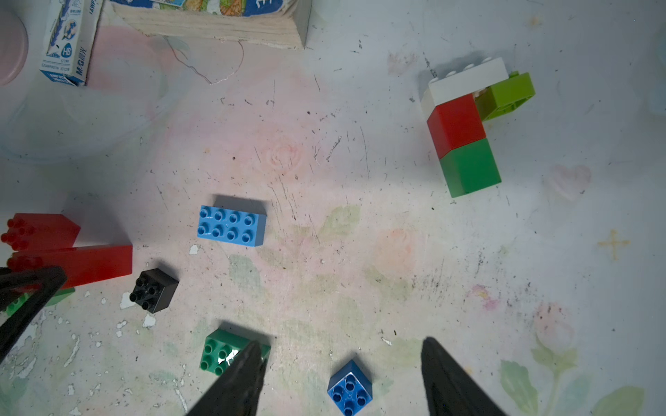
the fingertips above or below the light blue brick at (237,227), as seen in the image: below
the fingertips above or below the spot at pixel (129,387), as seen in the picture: above
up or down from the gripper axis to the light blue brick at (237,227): down
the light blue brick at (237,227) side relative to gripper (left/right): left
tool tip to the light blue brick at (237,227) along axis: 0.147 meters
